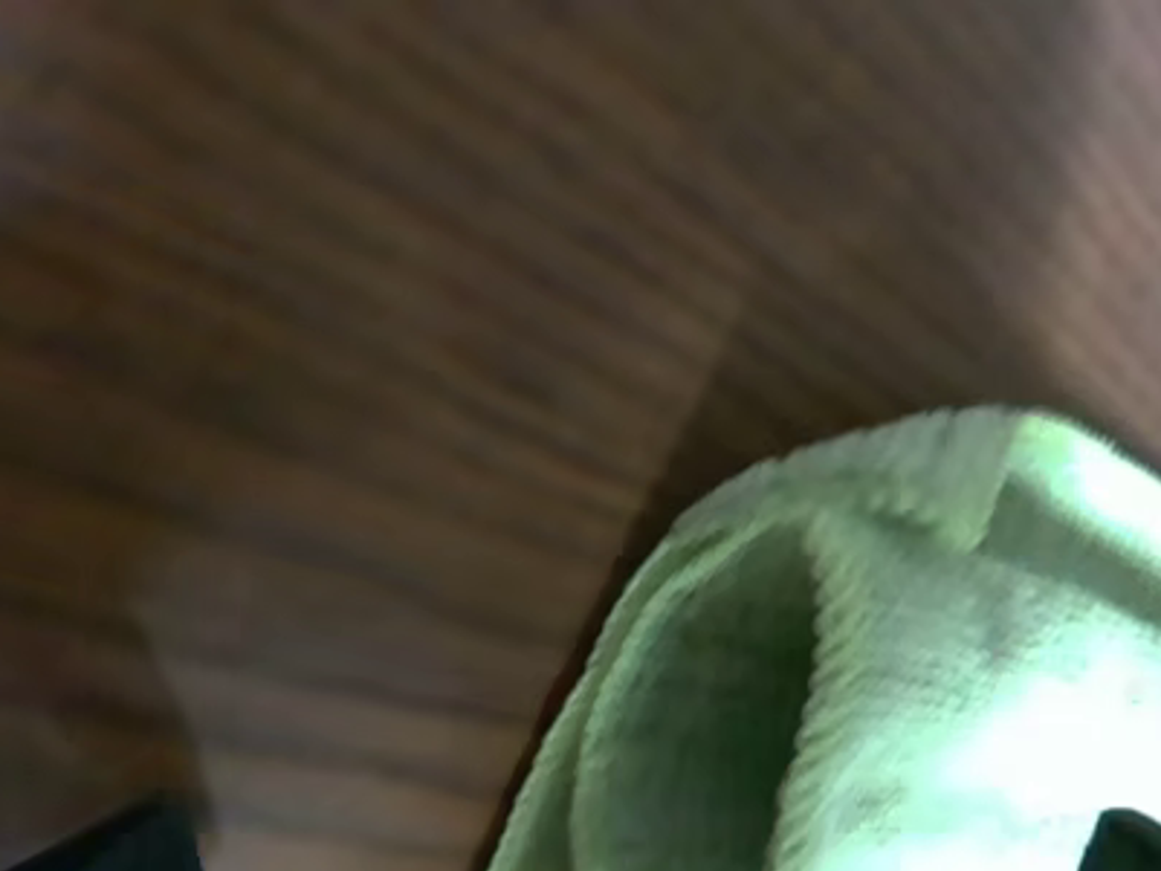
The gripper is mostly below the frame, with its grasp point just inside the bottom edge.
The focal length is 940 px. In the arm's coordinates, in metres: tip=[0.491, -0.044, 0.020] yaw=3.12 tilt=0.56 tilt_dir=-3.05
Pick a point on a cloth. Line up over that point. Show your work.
Cloth: pixel (953, 646)
Spot straight below the gripper: (503, 717)
Offset right in the image ~ 0.050 m
Offset up in the image ~ 0.009 m
Image right, in the arm's axes = (cos(yaw), sin(yaw)) = (cos(3.12), sin(3.12)) = (-1.000, 0.022)
Image up, in the arm's axes = (-sin(yaw), cos(yaw)) = (-0.022, -1.000)
Move = offset right * image right + offset up * image up = 0.050 * (-1.000, 0.022) + 0.009 * (-0.022, -1.000) = (-0.050, -0.008) m
Target = tip + move = (0.491, -0.044) + (-0.050, -0.008) = (0.441, -0.052) m
Length of the move = sqrt((-0.050)**2 + (-0.008)**2) = 0.051 m
Lined up already (within 0.02 m)? 0.051 >= 0.02, so no
